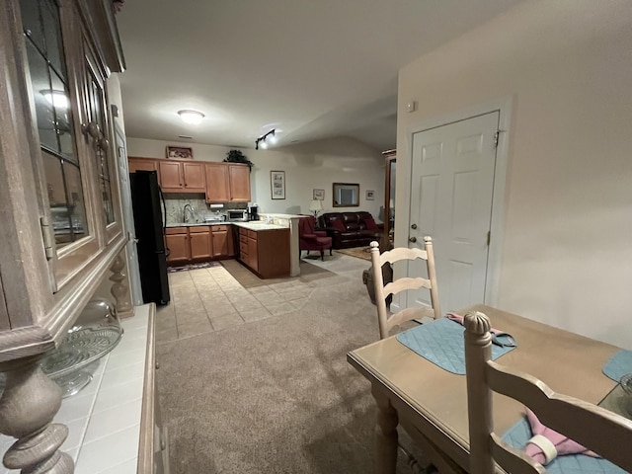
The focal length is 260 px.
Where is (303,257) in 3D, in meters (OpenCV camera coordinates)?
(-0.29, 0.47, 6.06)

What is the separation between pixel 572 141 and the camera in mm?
1643

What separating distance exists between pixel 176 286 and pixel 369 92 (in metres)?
3.97

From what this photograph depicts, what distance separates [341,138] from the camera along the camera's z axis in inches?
294

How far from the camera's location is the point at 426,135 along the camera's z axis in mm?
2551

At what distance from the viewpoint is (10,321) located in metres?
0.36

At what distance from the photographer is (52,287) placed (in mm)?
454

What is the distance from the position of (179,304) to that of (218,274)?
1.42 meters

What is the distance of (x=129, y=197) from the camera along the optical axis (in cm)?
267

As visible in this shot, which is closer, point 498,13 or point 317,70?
point 498,13

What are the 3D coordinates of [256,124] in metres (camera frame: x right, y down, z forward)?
(-1.04, -1.94, 4.53)

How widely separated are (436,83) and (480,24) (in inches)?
18.7

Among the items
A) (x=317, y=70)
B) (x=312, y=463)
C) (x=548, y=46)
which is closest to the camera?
(x=312, y=463)

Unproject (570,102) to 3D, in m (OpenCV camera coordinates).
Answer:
(1.59, -0.84, 1.63)

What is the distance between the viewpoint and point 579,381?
32.9 inches

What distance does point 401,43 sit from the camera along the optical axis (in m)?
2.25

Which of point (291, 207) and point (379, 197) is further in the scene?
point (379, 197)

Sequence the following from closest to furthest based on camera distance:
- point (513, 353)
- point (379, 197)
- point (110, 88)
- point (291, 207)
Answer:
1. point (513, 353)
2. point (110, 88)
3. point (291, 207)
4. point (379, 197)

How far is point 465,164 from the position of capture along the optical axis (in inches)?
88.7

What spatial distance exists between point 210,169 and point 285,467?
5477 mm

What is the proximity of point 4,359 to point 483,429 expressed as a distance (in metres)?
0.77

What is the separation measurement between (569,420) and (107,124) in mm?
1983

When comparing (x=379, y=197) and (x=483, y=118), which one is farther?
(x=379, y=197)
